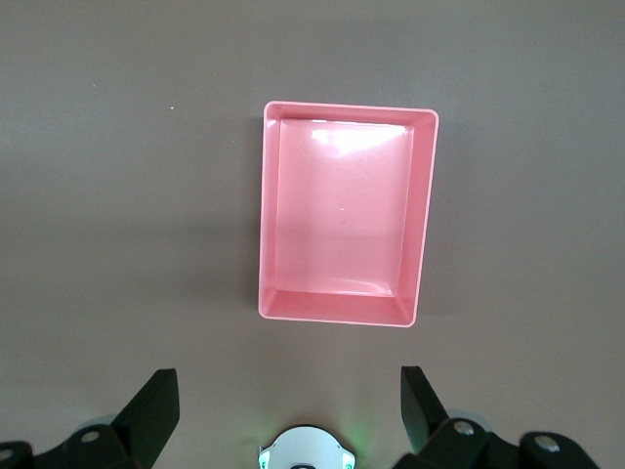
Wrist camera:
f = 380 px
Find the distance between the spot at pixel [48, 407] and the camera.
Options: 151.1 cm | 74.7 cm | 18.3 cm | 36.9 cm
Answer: 74.7 cm
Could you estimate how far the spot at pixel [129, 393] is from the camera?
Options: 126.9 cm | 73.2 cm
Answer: 73.2 cm
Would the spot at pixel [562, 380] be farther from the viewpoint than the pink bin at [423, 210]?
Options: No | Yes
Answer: Yes
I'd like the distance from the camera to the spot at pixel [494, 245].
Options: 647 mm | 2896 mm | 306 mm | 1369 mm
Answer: 647 mm
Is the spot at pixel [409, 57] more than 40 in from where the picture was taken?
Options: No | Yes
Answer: No
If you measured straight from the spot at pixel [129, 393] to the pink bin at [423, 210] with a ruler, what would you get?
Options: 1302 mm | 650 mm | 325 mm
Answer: 650 mm
